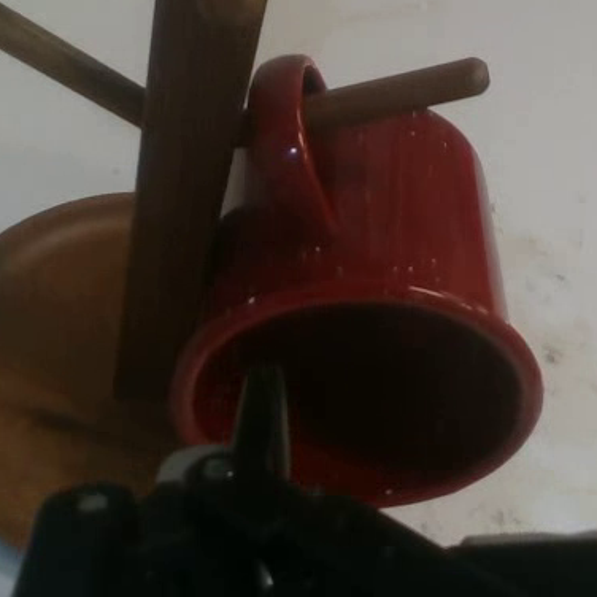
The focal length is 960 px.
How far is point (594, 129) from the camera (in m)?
0.498
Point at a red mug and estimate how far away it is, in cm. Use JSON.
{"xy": [359, 280], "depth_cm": 23.7}
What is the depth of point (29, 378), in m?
0.333
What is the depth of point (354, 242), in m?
0.247
